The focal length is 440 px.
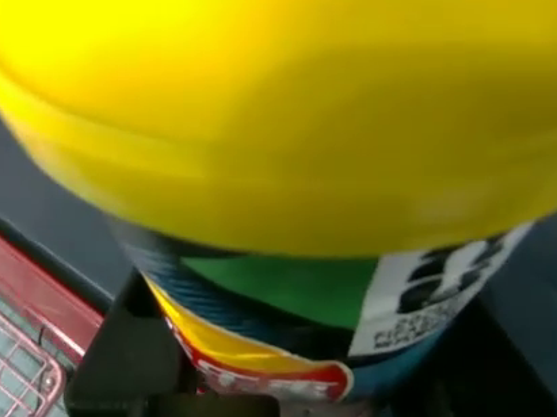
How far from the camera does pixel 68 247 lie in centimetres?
24.6

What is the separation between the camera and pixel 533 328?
0.22 metres

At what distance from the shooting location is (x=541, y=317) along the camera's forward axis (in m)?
0.23

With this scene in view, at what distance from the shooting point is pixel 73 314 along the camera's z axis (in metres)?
0.23

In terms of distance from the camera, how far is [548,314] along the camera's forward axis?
22.6 cm
